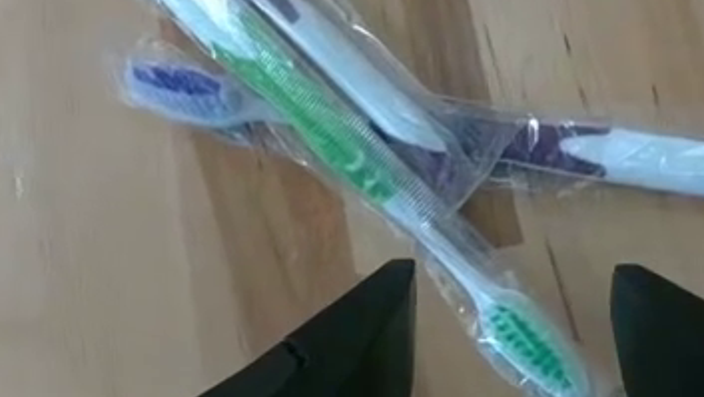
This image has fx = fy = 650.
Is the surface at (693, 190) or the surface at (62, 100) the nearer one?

the surface at (693, 190)

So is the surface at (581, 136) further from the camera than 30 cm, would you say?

no

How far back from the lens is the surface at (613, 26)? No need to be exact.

about 16 cm

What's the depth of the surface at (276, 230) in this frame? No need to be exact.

about 17 cm

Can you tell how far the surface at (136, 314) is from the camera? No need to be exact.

about 17 cm

